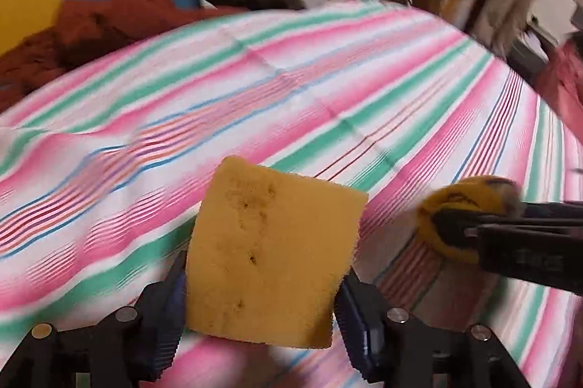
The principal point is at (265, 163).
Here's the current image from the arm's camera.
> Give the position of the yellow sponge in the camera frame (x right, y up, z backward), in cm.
0.4, -2.7, -9.9
